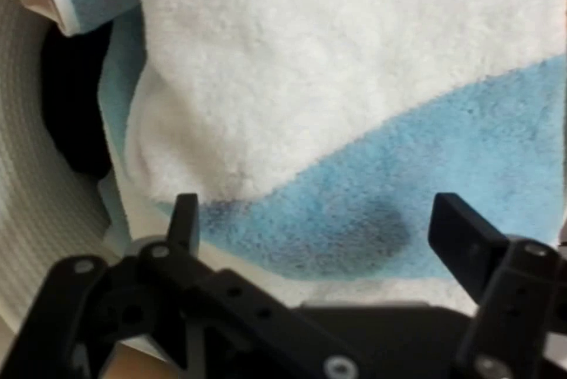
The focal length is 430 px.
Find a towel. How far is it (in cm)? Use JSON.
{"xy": [332, 87], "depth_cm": 16.7}
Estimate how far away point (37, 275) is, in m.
0.311
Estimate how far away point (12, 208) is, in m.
0.311
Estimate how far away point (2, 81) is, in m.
0.313
